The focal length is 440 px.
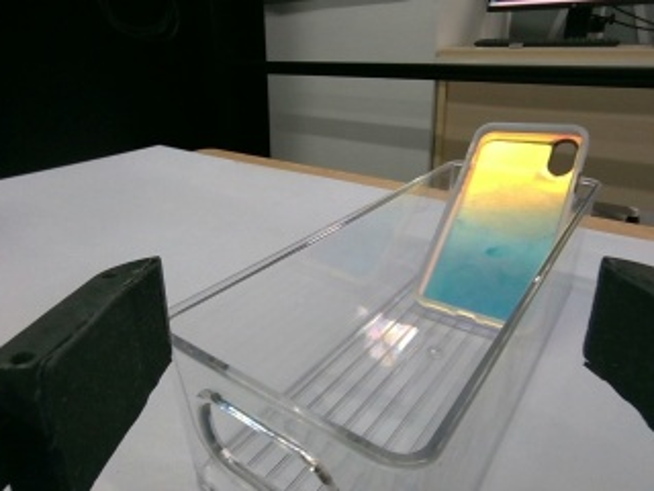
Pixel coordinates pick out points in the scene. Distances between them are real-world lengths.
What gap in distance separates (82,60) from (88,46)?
4.5 centimetres

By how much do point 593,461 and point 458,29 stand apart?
1.582 meters

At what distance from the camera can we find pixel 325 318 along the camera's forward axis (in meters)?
0.234

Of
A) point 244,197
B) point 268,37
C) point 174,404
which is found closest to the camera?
point 174,404

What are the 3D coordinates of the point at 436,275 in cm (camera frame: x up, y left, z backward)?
(-1.9, -7.0, -28.3)

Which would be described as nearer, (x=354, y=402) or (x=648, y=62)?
(x=354, y=402)

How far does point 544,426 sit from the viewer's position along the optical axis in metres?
0.193

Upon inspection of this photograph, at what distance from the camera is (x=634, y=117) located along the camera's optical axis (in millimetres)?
1159

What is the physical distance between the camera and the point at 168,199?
1.617 ft

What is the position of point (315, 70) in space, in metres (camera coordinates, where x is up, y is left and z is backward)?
(0.532, 0.033, -1.349)

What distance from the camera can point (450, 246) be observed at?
0.287 metres

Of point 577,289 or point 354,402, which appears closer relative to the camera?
point 354,402

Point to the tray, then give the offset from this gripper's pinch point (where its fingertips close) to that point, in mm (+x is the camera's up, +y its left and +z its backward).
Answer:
[313,307], offset (-23, 18, -112)

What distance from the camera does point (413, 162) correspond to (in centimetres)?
157.8

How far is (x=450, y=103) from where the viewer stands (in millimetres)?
1452

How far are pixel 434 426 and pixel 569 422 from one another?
0.200ft

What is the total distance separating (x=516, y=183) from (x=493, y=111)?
4.014 ft

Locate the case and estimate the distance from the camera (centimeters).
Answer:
(505, 228), 27.7 centimeters

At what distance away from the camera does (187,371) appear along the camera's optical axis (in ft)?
0.454
